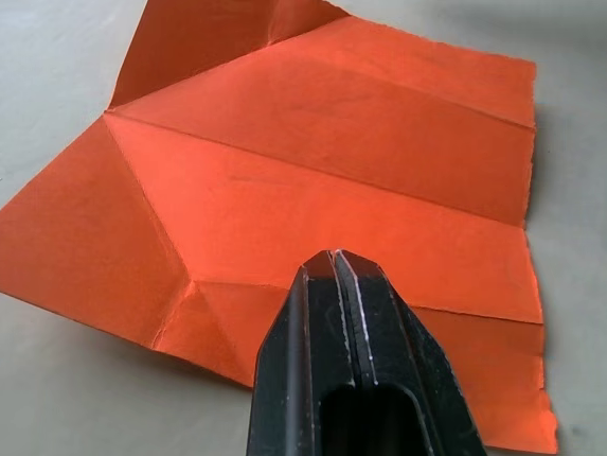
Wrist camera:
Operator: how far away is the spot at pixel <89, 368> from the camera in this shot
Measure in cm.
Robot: Around 9.4 centimeters.
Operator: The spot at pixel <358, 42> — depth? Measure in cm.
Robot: Around 15.3 centimeters.
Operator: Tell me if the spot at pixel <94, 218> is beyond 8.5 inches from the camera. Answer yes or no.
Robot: No.
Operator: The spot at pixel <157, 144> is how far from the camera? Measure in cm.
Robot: Around 12.2 centimeters.
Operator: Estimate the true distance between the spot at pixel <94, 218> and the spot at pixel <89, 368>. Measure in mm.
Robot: Around 35 millimeters.
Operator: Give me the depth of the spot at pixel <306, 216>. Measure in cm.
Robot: Around 11.9 centimeters.
